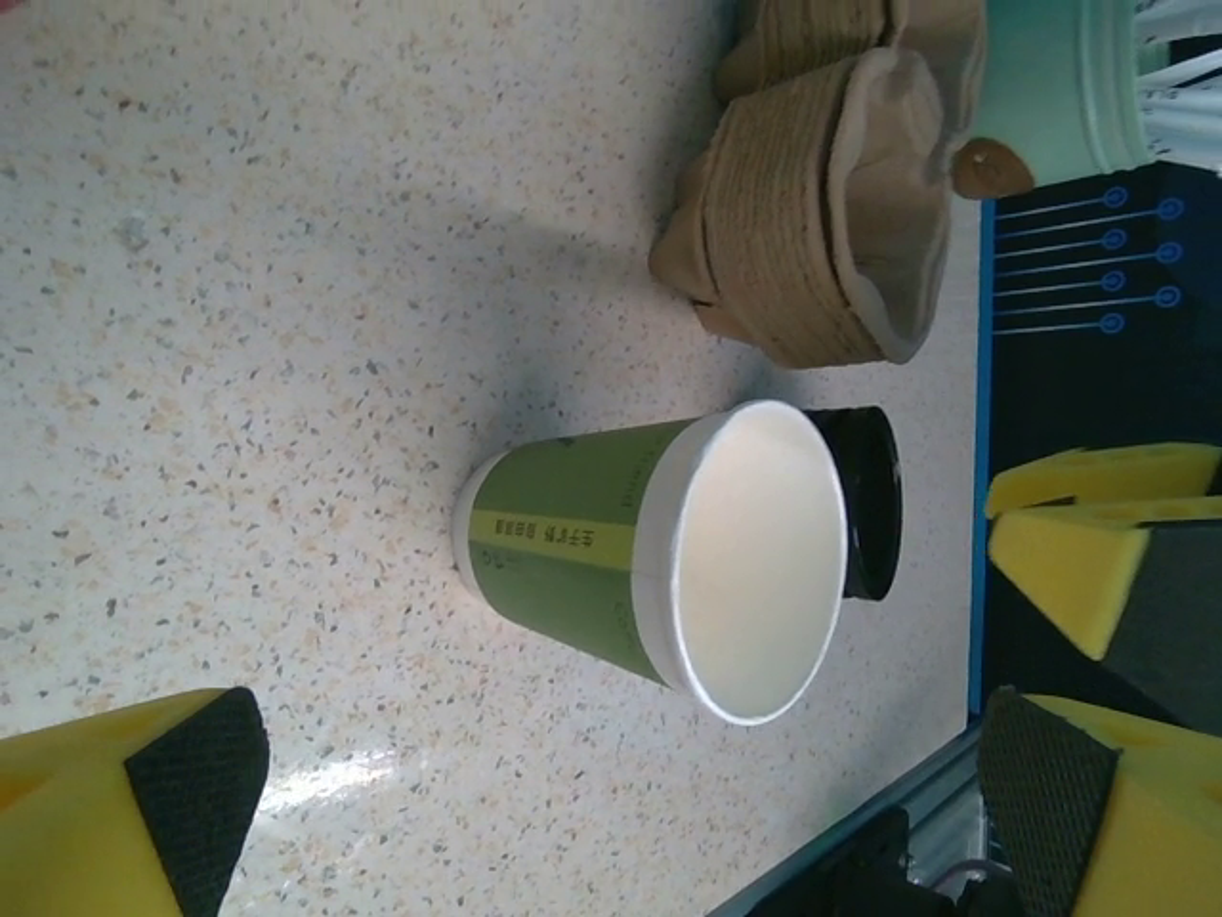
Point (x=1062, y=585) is 17.2 cm above the countertop.
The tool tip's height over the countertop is 15.5 cm.
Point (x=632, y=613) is 9.5 cm above the countertop.
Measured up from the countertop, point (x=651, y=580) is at 10.3 cm.
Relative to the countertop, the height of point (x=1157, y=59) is 15.4 cm.
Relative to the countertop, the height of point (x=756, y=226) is 6.9 cm.
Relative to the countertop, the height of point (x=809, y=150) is 8.8 cm.
